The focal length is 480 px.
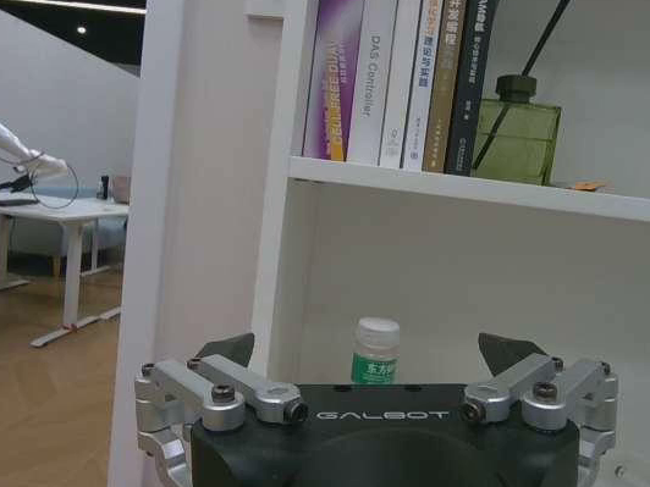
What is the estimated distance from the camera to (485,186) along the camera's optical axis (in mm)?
391

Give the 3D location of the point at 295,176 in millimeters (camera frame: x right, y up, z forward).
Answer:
(-25, 57, 408)

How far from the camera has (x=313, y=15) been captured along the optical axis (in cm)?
42.4

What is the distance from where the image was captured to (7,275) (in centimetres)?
375.8

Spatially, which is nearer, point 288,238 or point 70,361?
point 288,238

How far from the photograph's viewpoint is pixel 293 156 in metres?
0.406

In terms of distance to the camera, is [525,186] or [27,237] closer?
[525,186]

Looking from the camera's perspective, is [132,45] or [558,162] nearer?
[558,162]

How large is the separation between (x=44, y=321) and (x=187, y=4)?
9.790 feet

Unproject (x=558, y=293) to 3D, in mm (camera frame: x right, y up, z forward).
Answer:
(312, -67, 630)

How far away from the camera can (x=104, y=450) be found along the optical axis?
5.917ft

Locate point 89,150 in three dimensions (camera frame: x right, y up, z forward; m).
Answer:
(-2.265, 0.897, 4.684)

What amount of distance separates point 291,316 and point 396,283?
17.2 cm

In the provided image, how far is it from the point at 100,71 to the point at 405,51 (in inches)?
203.53

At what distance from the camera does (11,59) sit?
375.3 centimetres

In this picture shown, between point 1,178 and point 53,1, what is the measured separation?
10.529 ft

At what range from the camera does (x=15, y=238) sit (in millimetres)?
3833

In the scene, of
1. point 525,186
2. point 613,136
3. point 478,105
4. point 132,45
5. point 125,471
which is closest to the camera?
point 525,186

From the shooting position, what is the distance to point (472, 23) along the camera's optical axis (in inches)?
16.79

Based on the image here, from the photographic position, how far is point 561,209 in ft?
1.266

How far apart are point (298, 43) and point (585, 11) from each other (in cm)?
41.8

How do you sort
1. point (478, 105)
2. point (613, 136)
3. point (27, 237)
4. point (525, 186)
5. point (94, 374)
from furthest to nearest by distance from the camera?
point (27, 237), point (94, 374), point (613, 136), point (478, 105), point (525, 186)

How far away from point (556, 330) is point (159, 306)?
548mm
